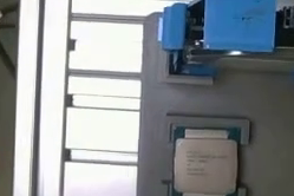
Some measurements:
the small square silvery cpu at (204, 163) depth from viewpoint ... 12.3in
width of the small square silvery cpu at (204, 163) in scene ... 1.7in
